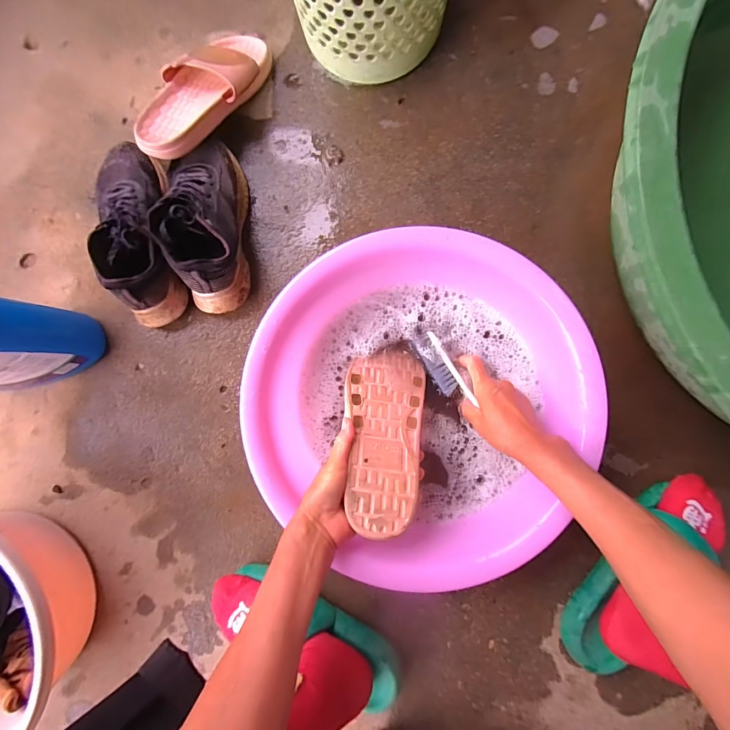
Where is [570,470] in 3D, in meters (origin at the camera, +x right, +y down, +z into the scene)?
(0.192, 0.098, 0.349)

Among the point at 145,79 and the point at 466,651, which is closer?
the point at 466,651

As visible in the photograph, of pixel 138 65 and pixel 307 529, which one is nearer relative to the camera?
pixel 307 529

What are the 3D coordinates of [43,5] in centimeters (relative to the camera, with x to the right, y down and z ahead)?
(-52.5, -58.7, 60.9)

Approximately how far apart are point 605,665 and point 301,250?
670mm

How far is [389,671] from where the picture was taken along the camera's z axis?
0.47 meters

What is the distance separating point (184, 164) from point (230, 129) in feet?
0.32

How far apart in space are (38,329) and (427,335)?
482 millimetres

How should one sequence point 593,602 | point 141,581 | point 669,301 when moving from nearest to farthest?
point 669,301 → point 593,602 → point 141,581

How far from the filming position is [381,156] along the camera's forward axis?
54.9 cm

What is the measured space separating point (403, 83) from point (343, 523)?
2.014 ft

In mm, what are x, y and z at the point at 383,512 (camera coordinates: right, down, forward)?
(19, 153, 386)

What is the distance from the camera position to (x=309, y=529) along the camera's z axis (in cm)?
36.7

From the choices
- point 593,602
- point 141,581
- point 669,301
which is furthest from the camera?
point 141,581

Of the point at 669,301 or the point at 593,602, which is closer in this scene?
the point at 669,301

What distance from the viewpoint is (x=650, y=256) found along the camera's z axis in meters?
0.34

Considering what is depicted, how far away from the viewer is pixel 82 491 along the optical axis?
0.54 metres

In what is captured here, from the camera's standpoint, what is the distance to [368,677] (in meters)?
0.46

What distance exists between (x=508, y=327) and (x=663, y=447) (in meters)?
0.27

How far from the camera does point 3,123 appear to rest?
594mm

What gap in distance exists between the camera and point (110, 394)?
552mm

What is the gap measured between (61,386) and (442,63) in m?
0.74

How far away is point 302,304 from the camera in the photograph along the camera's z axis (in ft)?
1.42
